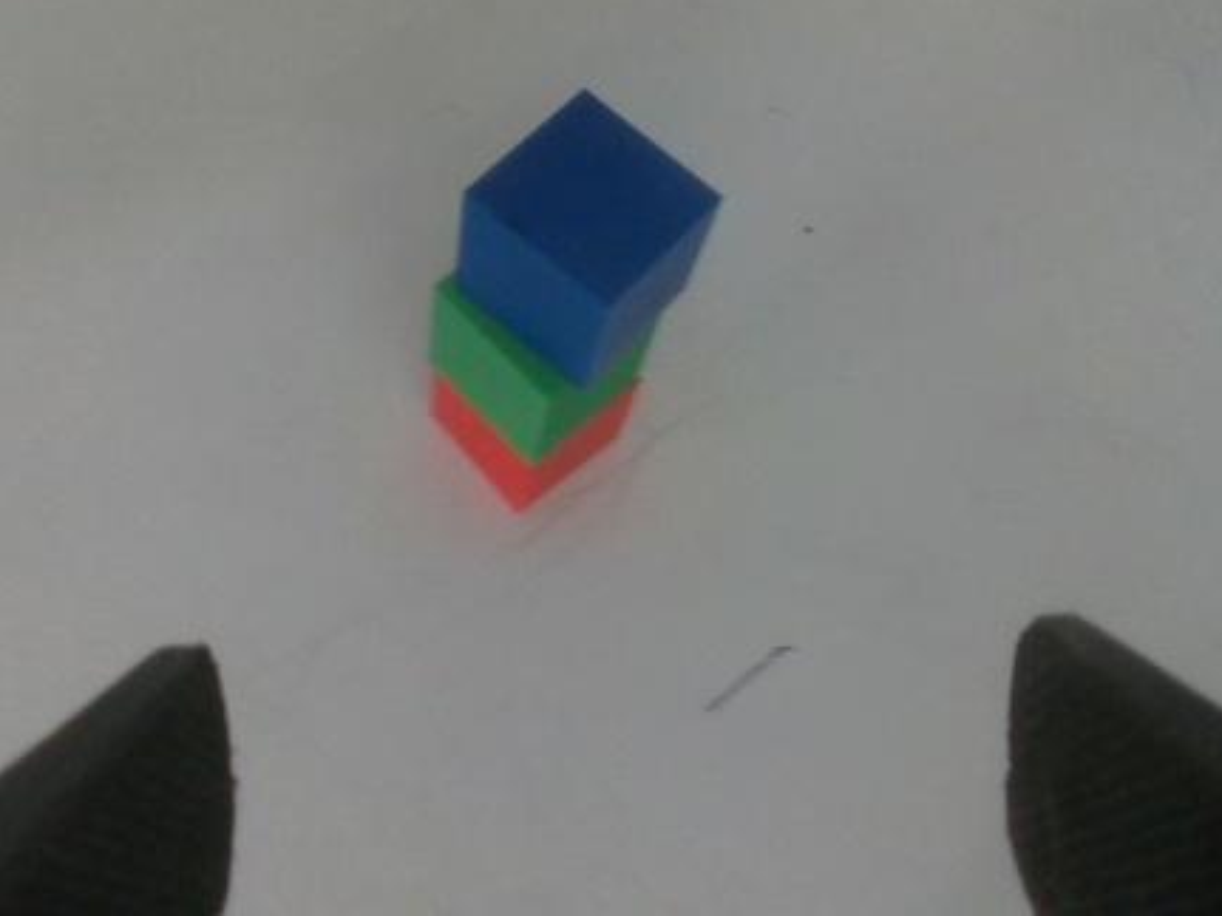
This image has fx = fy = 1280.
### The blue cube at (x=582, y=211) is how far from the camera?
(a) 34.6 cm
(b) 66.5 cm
(a)

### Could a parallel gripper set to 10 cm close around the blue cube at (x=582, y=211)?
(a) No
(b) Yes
(b)

